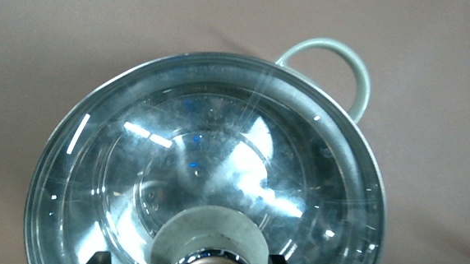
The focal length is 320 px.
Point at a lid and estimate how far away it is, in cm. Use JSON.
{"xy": [228, 131], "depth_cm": 29.7}
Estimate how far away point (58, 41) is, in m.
0.311
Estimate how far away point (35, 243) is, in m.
0.206
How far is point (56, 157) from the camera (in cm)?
20.1
